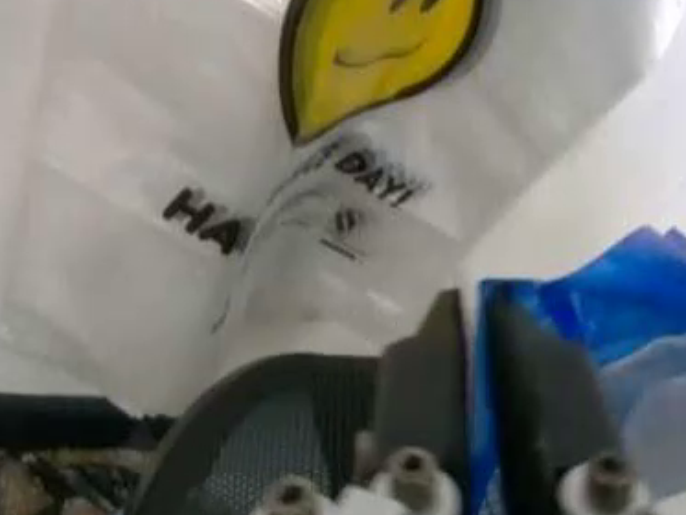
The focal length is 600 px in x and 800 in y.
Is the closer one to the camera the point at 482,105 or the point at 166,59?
the point at 166,59

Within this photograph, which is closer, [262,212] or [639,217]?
[262,212]

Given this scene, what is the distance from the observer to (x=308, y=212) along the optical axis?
39.4 centimetres

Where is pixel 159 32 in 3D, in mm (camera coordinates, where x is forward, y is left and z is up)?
(255, 71, 66)

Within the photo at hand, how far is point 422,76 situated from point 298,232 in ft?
0.363

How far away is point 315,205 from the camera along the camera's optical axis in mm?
393

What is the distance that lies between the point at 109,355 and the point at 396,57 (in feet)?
0.609

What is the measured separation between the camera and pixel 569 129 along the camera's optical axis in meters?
0.361

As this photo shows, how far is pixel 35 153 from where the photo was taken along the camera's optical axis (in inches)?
11.02

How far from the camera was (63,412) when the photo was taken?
1.581ft

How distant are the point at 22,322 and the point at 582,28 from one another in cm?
31.1

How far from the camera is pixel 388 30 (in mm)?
287

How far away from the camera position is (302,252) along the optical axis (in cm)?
41.6

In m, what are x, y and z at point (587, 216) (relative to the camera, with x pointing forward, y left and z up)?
(0.531, -0.227, 0.029)

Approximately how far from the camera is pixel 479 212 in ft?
1.362

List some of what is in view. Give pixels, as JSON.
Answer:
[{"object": "blue handle", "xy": [611, 298]}]

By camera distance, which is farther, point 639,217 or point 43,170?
point 639,217

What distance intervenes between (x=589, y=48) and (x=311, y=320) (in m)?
0.241
